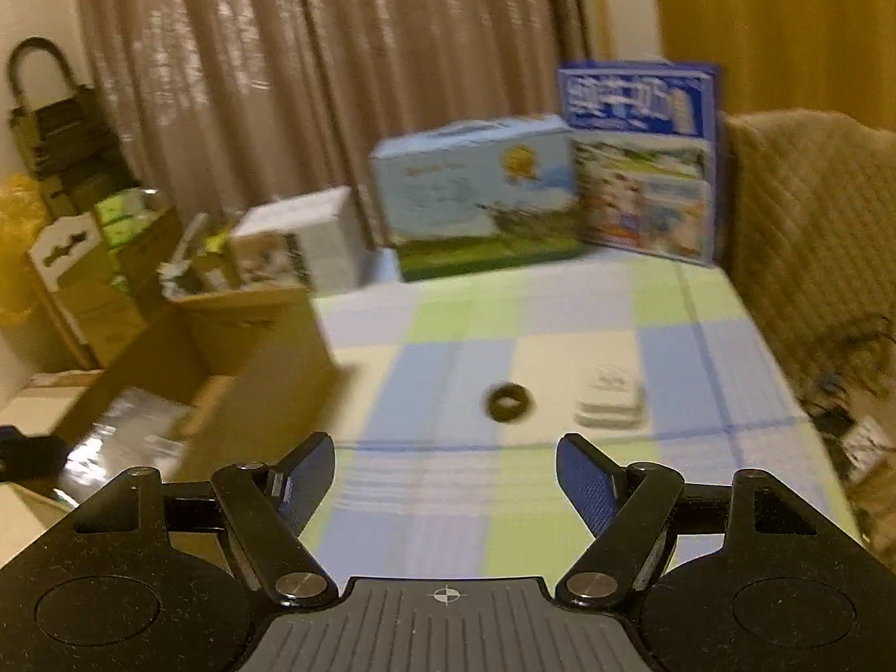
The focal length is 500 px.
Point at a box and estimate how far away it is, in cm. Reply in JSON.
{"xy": [474, 195], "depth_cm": 67.8}
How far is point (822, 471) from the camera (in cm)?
33.3
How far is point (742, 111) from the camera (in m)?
0.633
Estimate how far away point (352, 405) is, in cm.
55.0
